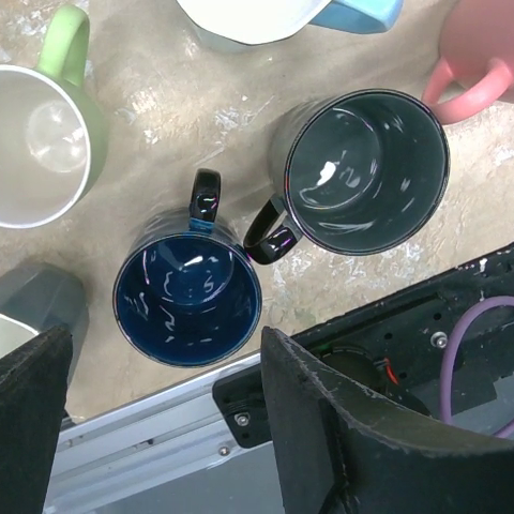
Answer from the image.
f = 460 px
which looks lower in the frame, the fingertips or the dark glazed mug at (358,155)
the fingertips
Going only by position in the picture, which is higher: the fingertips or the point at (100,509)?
the fingertips
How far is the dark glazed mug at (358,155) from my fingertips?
roughly 23.2 centimeters
